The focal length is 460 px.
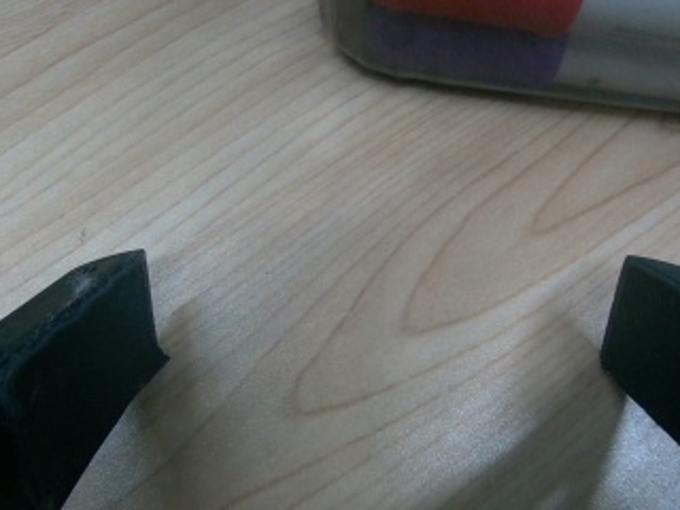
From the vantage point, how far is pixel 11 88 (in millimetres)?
127

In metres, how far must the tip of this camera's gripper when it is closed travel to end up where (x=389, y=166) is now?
0.030

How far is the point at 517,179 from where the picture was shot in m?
0.116

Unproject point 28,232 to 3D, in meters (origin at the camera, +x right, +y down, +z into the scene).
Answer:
(-0.074, -0.005, 0.109)

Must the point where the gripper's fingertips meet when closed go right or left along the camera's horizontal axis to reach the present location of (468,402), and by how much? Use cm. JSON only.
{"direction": "right", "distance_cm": 1.7}

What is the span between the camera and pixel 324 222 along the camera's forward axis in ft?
0.363

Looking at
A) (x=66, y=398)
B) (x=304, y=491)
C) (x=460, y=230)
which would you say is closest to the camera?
(x=66, y=398)

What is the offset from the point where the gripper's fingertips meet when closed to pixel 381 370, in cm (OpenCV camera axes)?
(0.0, 1.7, -1.7)

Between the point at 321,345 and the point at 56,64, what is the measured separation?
112mm

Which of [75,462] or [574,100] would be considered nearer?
[75,462]

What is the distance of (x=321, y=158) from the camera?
11.8 cm

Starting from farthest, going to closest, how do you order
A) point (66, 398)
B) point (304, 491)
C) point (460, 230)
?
point (460, 230) > point (304, 491) > point (66, 398)

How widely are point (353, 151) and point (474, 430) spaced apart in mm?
71

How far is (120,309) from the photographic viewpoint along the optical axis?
0.246ft

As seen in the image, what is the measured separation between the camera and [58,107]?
0.124 m

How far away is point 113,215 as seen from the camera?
111 mm

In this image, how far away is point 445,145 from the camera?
12.1 centimetres

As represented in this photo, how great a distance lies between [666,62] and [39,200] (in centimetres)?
15.6

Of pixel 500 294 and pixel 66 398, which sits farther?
pixel 500 294

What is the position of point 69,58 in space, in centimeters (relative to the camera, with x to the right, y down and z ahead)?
(-7.8, -5.7, 13.2)

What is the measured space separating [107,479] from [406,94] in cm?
11.5

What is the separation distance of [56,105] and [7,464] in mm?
102

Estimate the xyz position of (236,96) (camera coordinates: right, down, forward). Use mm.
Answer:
(-28, -43, 126)

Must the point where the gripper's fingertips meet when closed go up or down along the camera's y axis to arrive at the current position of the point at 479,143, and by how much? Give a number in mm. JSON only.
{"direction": "up", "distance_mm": 37}

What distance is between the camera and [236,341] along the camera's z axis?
9.9cm
